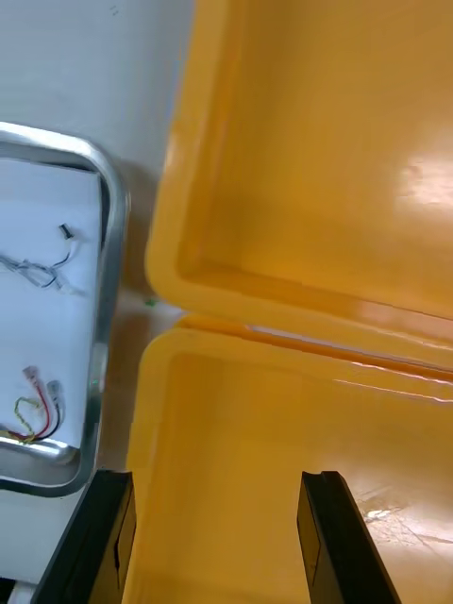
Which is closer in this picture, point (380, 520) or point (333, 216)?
point (333, 216)

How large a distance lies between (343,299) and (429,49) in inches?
6.50

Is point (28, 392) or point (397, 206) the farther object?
point (28, 392)

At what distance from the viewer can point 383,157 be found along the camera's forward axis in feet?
0.805

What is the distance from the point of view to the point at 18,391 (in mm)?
292

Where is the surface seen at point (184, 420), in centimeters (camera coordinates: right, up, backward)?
(-2.7, -9.3, -29.2)

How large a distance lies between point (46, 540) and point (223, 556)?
0.157m

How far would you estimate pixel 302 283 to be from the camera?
0.266 m

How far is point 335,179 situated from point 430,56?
9.2 centimetres

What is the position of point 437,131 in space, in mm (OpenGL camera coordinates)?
(143, 111, -240)

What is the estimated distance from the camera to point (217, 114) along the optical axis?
23.9 centimetres

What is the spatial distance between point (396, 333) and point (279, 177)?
0.125 metres

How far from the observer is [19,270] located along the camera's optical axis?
27.1cm

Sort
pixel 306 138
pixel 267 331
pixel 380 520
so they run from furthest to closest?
pixel 380 520
pixel 306 138
pixel 267 331

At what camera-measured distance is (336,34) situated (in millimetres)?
232

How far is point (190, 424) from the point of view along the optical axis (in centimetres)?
29.3

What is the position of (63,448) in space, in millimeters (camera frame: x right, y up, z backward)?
(-125, -119, -298)

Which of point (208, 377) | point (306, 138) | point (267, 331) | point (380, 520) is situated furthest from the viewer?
point (380, 520)

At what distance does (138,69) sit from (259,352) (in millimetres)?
200

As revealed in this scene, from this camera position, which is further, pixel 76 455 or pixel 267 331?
pixel 76 455

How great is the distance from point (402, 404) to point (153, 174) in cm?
25.0

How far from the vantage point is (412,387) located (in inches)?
8.28

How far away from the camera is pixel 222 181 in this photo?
0.832 feet
